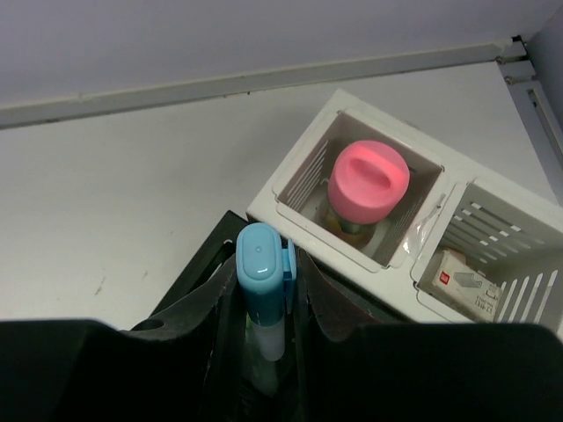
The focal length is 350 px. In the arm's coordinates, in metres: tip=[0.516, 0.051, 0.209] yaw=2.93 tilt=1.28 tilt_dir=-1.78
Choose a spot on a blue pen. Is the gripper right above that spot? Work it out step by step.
Blue pen: at (266, 268)
Spot straight below the gripper: (271, 258)
Offset right in the picture ≈ 0.001 m
Offset up in the picture ≈ -0.015 m
Picture right, in the arm's axes = (cos(yaw), sin(yaw)) = (cos(2.93), sin(2.93)) = (-0.978, 0.210)
Picture up, in the arm's axes = (-sin(yaw), cos(yaw)) = (-0.210, -0.978)
Move = offset right × picture right + offset up × picture up = 0.001 × (-0.978, 0.210) + (-0.015) × (-0.210, -0.978) = (0.002, 0.015) m
Target = tip + move = (0.516, 0.051) + (0.002, 0.015) = (0.518, 0.066) m
Distance to move = √(0.002² + 0.015²) = 0.015 m
Lined up (within 0.02 m)? 0.015 < 0.02, so yes
